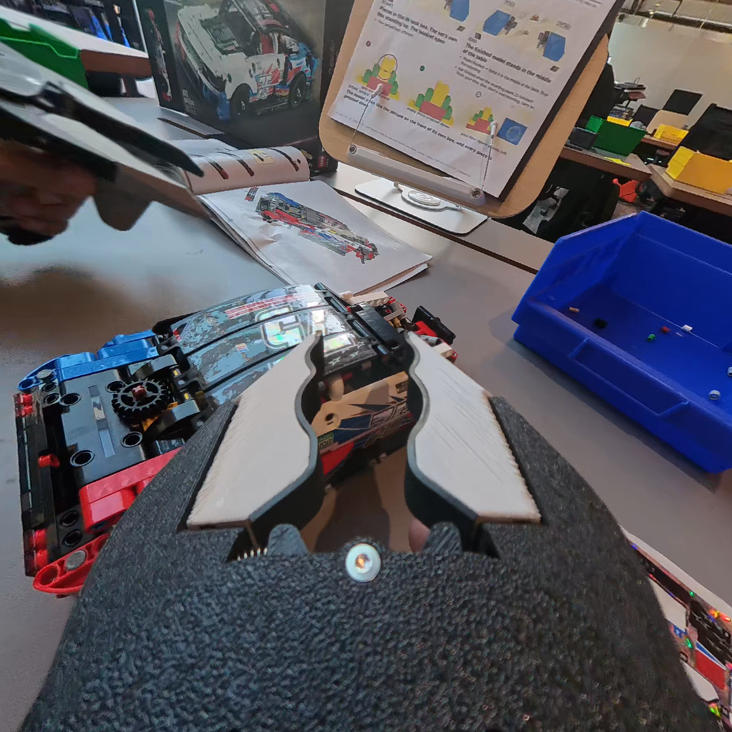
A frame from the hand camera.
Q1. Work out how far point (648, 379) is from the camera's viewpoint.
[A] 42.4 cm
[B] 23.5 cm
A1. [B]

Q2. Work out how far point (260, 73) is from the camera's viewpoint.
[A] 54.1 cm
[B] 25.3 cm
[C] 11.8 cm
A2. [A]

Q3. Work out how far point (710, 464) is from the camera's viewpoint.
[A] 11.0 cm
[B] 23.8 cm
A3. [B]

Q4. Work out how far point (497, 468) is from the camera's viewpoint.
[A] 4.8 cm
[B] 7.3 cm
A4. [B]

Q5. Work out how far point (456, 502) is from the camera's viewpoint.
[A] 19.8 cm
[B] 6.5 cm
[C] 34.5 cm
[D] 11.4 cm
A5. [B]

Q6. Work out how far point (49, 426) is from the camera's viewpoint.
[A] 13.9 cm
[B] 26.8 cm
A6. [A]

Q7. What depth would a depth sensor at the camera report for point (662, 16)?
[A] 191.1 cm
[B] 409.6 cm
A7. [B]

